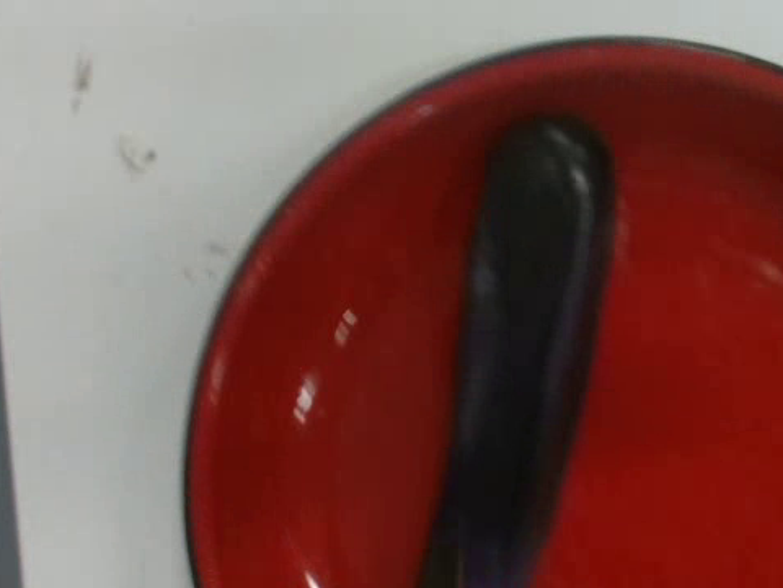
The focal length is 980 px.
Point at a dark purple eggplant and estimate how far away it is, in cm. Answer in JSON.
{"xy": [519, 376], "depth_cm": 29.4}
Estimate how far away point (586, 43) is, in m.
0.28
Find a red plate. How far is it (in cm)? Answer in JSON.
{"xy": [772, 425], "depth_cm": 31.1}
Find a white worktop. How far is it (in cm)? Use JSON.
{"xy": [103, 327], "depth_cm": 32.6}
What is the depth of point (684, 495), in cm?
31.5
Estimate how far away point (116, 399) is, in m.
0.33
